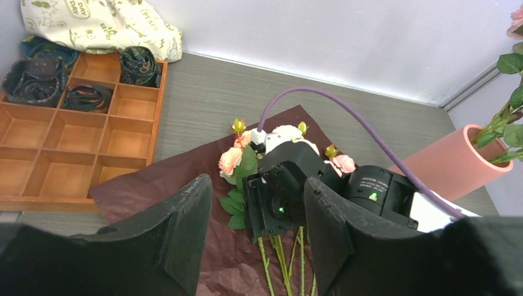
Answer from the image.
- On a centred gripper, which side is a bumper pad against the salmon-pink vase least needed, right or left?
A. right B. left
- B.
- If the peach rose near (229, 161) and the salmon-pink vase were packed in a box in reverse order from how the photo shows them, which side would the peach rose near (229, 161) be on, right or left?
A. left B. right
- B.
